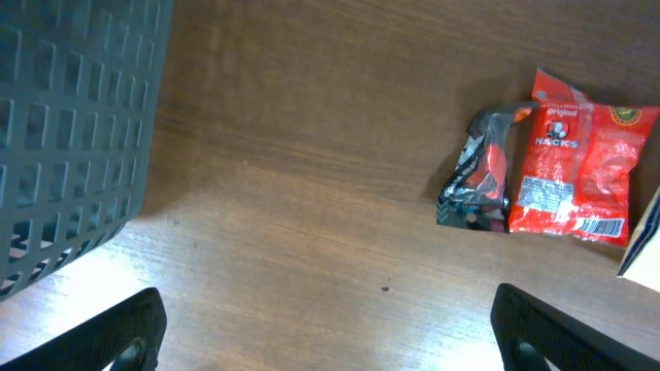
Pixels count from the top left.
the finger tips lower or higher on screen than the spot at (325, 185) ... Lower.
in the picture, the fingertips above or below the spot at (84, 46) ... Below.
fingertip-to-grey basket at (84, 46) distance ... 0.25m.
